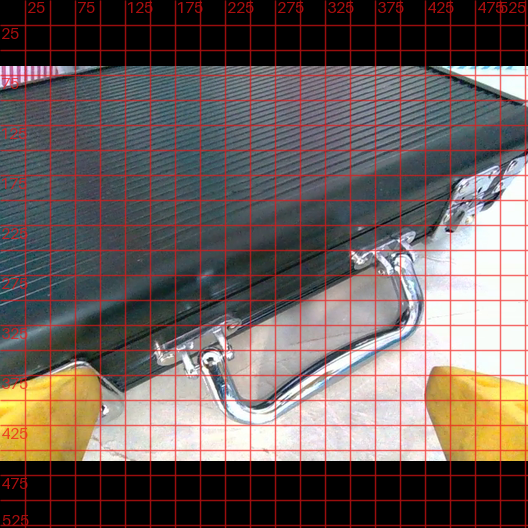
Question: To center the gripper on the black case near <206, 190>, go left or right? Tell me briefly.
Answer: Relative to the gripper, the black case near <206, 190> is on the left.

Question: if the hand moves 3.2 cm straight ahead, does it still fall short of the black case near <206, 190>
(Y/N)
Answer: Y.

